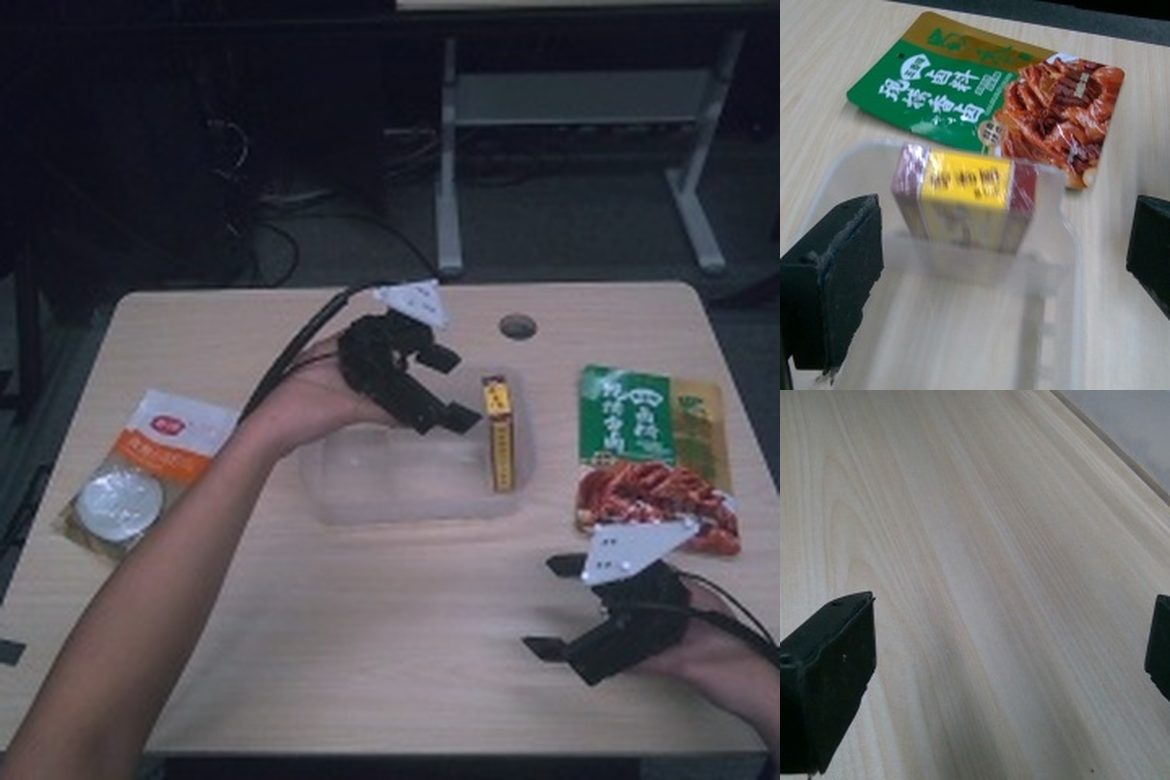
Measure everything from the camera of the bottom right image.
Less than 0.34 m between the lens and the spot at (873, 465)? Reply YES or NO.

YES

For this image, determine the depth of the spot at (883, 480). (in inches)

Maybe 7.9 in.

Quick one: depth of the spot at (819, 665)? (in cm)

Depth: 6.8 cm.

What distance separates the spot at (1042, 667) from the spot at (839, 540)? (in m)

Straight line: 0.117 m.

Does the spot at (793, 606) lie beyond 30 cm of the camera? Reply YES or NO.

NO

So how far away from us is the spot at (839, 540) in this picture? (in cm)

17.9 cm or so.

